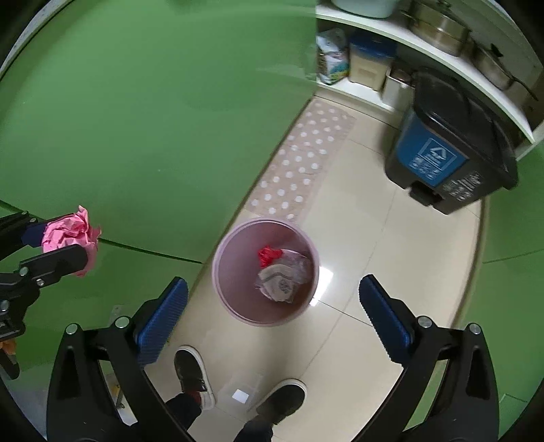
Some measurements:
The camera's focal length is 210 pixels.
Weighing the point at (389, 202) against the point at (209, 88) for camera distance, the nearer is the point at (209, 88).
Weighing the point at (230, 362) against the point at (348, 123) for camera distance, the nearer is the point at (230, 362).
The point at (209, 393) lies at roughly 54.2 cm from the camera.
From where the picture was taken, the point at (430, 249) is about 59.4 cm away.
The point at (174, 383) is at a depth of 58.6 cm.
